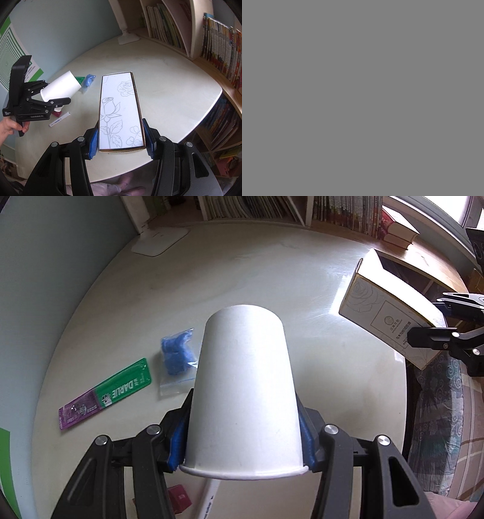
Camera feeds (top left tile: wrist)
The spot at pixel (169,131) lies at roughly 7 inches from the camera.
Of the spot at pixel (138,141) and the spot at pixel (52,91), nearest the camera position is the spot at pixel (138,141).
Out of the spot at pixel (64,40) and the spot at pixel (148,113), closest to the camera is the spot at pixel (148,113).
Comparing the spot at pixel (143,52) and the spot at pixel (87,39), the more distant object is the spot at pixel (87,39).
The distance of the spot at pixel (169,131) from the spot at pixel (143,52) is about 12 inches.
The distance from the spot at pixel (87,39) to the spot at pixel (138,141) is 26 inches.
